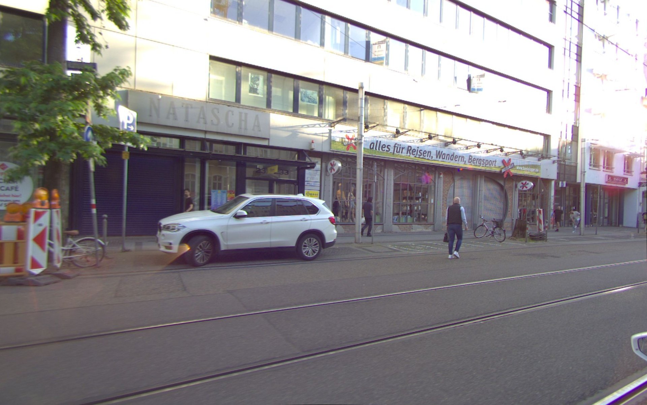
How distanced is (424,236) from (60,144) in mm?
12958

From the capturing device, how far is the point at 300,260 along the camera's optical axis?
8.79 metres

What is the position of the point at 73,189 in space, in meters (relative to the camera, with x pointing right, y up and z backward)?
(-8.28, 0.50, -10.91)

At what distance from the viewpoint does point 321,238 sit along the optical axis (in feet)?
31.1

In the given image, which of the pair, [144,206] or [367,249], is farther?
[144,206]

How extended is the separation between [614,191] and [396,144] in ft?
98.6

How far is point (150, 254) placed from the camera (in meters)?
8.40

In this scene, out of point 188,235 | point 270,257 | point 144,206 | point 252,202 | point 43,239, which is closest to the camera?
point 43,239

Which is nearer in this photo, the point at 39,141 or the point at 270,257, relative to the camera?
the point at 39,141

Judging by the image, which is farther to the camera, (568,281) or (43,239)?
(568,281)

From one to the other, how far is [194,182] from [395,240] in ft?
26.7

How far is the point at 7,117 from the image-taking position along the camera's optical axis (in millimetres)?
10550

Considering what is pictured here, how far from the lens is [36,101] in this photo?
607 centimetres

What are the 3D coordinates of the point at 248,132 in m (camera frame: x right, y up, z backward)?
(-3.08, 2.76, -13.19)

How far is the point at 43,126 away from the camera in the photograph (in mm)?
6211

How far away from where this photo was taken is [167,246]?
760 cm

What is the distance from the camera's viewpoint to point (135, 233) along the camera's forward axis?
11.8 meters

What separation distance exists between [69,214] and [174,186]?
3279 millimetres

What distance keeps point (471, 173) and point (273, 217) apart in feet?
54.7

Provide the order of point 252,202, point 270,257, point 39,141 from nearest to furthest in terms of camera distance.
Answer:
point 39,141 < point 270,257 < point 252,202

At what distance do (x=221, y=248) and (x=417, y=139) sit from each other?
42.5 ft

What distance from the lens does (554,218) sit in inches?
927

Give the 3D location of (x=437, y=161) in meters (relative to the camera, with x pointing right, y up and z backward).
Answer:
(6.25, 2.34, -18.64)
